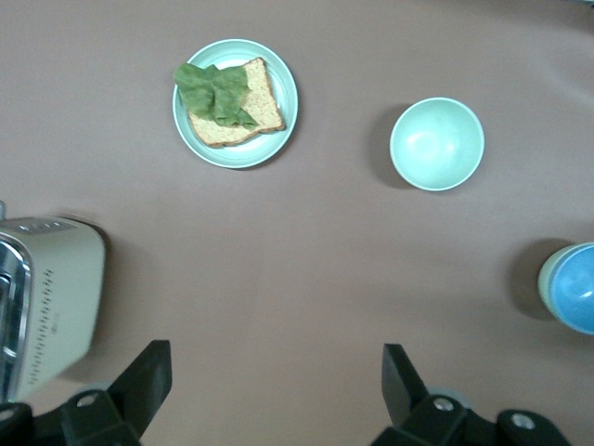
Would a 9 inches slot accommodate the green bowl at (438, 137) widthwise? Yes.
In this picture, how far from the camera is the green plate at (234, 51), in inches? About 22.4 inches.
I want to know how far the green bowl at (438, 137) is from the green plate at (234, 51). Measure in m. About 0.352 meters.
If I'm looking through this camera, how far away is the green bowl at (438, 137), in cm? About 57.0 centimeters.
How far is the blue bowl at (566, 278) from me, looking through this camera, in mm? About 555 millimeters.
